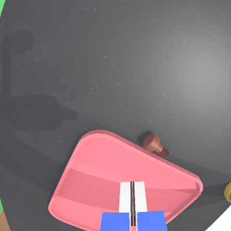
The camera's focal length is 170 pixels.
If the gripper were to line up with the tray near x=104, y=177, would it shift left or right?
For the tray near x=104, y=177, it's left.
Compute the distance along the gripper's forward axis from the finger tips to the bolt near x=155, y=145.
That'd be 5.5in.
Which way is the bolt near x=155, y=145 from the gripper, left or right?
From what I can see, right.
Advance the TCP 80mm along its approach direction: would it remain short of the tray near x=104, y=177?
Yes
